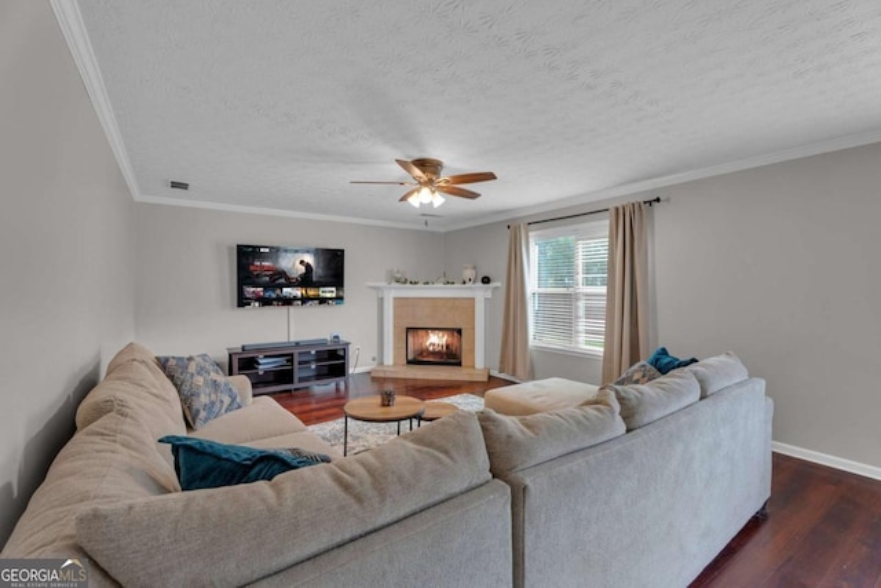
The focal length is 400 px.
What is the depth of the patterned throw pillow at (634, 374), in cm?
264.5
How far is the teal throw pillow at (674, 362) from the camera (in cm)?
263.9
